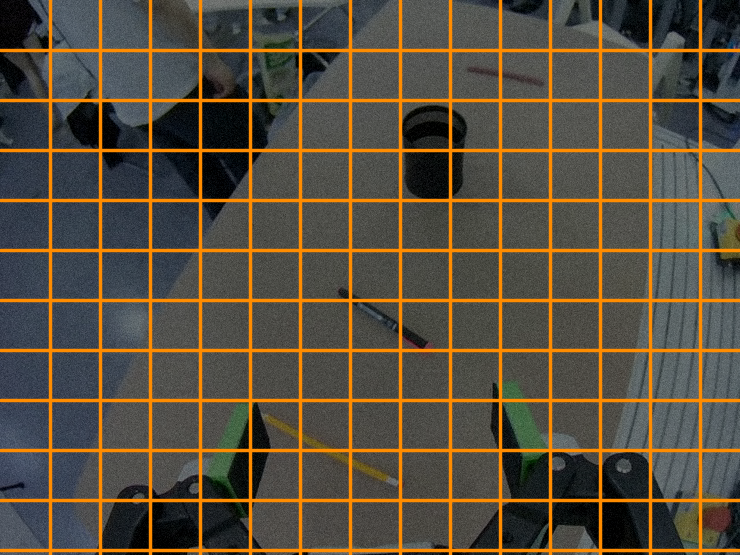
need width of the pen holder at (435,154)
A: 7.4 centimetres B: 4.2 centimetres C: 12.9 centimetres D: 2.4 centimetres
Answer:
A
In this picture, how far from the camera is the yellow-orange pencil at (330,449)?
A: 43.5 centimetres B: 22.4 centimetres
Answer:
A
